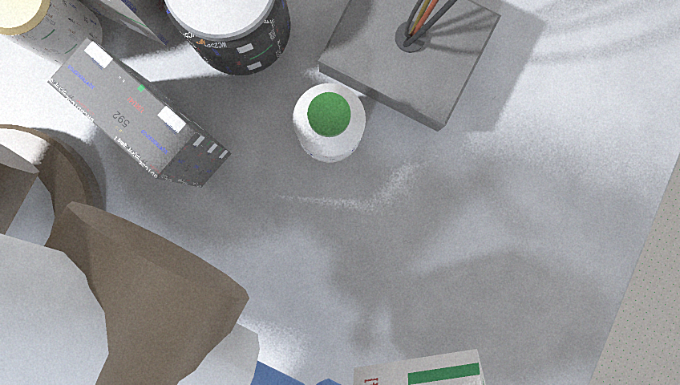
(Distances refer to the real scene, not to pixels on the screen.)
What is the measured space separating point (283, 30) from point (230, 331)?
0.882ft

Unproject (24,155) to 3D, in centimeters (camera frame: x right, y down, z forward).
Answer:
(-24.5, -2.9, 64.7)

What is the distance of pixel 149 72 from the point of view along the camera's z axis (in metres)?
0.69

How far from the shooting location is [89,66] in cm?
50.9

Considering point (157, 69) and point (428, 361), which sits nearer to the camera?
point (428, 361)

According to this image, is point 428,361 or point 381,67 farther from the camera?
point 381,67

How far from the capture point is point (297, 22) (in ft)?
2.25

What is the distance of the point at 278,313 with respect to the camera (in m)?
0.68

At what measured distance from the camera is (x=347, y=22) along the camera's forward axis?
0.64 m

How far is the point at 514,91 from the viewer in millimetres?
687

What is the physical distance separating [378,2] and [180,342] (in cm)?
33.1

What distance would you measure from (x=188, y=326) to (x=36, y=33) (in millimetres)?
267

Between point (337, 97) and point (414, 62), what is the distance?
9.2 centimetres

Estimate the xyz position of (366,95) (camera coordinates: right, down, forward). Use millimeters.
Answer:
(22, -79, 684)

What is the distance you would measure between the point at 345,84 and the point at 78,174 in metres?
0.22

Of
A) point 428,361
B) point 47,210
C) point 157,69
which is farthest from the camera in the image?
point 157,69

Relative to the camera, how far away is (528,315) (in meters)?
0.68

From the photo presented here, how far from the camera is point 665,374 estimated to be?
1.55 meters

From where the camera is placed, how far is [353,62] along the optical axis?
634 mm

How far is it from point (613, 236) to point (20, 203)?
45.6cm

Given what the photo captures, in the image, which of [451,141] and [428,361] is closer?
[428,361]

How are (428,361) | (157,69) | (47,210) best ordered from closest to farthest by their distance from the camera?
(428,361), (47,210), (157,69)

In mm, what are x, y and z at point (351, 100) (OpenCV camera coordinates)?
(8, -66, 597)
